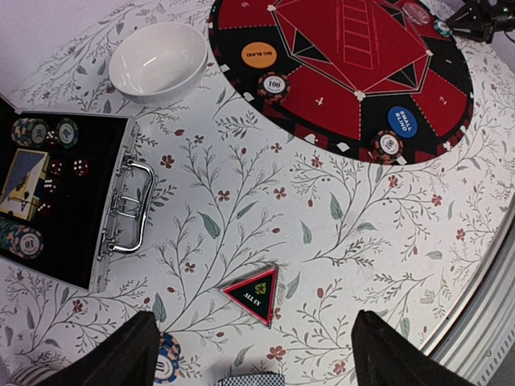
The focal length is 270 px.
[request] To push the blue disc at 401,120 aside, should the gripper travel along the right or left part of the frame?
[reply] Right
[request] Measuring how far the blue disc at 401,120 is from the orange disc at 258,54, with the tape's end hooked on the blue disc at 401,120, which way does the tape run across the photo: left or right?
[reply] Left
